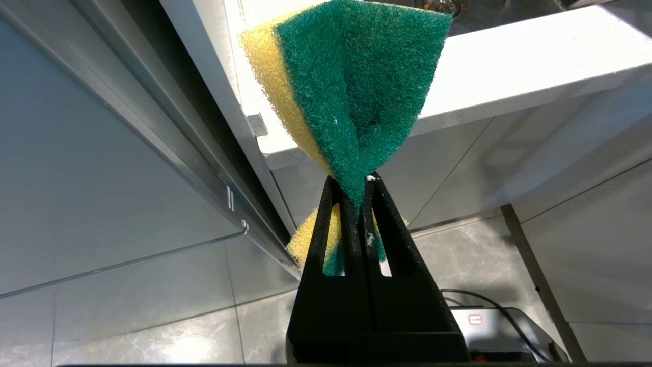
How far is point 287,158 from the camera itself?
358 millimetres

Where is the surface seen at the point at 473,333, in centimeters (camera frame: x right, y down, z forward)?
(36.3, 35.1, 80.0)

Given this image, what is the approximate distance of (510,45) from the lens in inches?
15.06

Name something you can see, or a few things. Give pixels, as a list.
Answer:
- coarse green-yellow sponge (351, 92)

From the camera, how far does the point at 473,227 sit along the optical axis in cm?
113.4

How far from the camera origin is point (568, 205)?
0.829 m

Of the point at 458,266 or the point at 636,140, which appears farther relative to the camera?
the point at 458,266

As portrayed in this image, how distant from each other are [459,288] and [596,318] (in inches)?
13.72

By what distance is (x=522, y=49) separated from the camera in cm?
37.9

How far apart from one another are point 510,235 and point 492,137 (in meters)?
0.740

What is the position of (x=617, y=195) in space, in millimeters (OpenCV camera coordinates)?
(619, 11, 688)

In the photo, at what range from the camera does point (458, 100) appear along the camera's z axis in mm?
358

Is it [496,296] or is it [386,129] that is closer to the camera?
[386,129]

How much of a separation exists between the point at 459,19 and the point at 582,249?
647 mm

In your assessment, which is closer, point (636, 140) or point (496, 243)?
point (636, 140)

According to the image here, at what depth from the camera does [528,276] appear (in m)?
1.068

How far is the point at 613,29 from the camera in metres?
0.382

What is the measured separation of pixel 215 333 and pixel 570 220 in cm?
109.3
